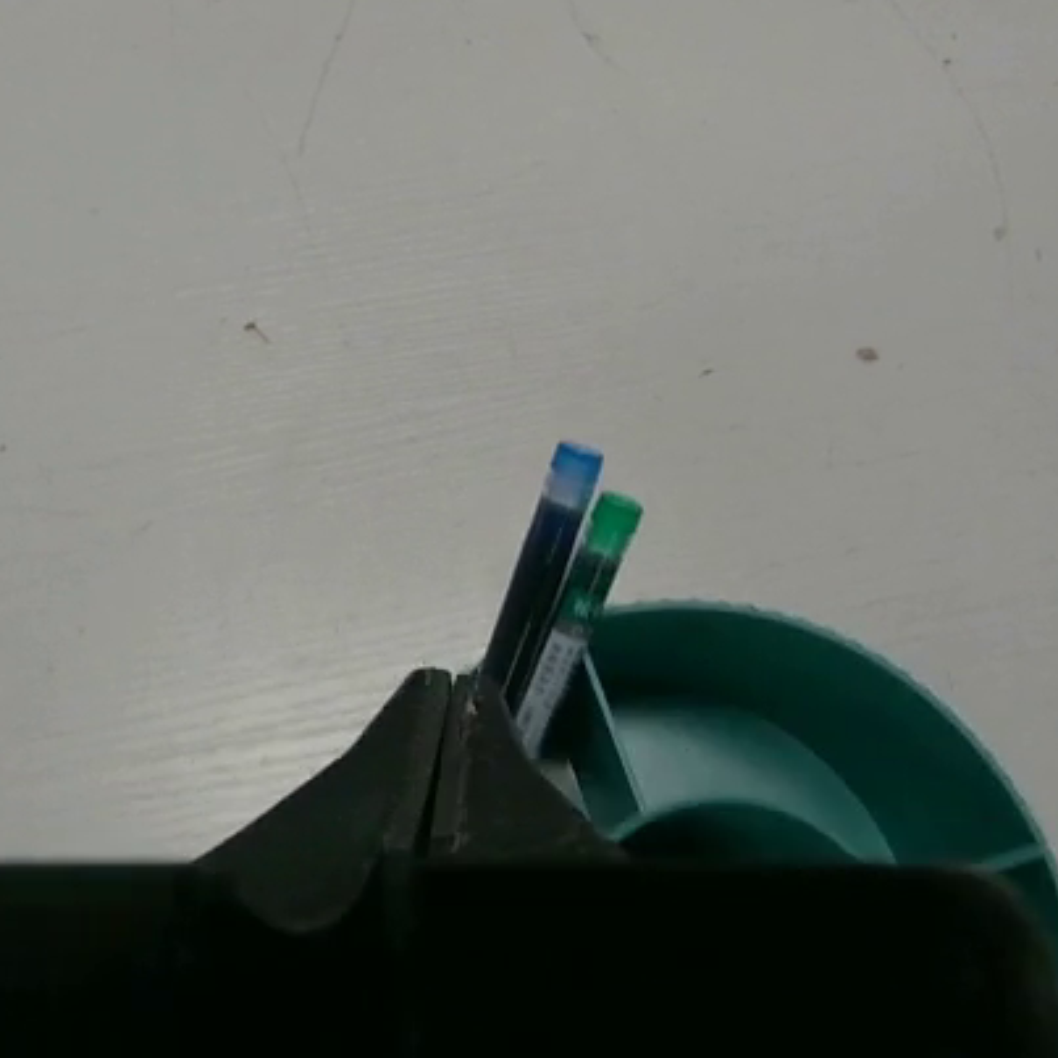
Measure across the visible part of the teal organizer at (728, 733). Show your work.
Actual size ≈ 10.0 cm
Opposite edges: (579, 682), (1053, 867)
Size in pixels = √((1053 - 579)² + (867 - 682)²) = 509 px
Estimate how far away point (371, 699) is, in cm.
30.6
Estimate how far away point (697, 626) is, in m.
0.23
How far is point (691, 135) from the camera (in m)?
0.38
